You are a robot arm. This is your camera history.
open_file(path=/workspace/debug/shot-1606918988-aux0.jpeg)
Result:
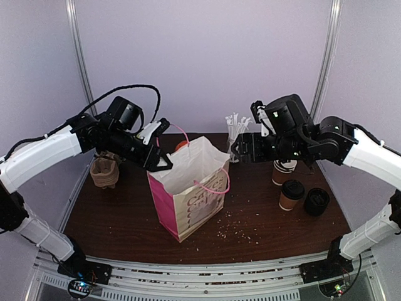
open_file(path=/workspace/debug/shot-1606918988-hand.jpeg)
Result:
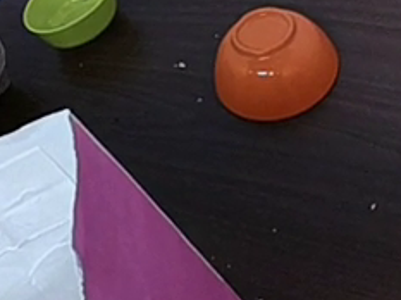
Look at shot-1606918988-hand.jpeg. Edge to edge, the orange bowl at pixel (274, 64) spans 11.3 cm.
